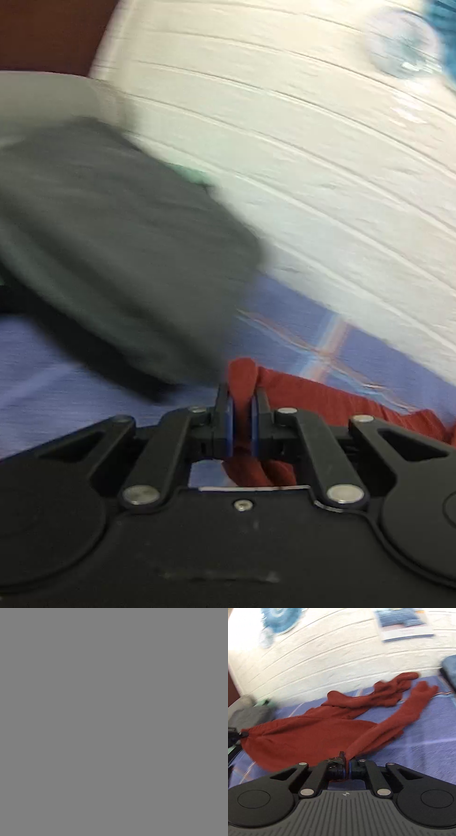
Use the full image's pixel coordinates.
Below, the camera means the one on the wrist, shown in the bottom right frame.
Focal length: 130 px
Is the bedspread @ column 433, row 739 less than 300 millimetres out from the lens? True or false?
true
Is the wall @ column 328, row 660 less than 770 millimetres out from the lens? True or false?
true
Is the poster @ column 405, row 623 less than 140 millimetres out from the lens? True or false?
false
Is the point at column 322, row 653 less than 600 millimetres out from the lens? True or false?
true
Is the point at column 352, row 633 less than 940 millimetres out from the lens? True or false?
true
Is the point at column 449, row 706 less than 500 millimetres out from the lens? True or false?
true
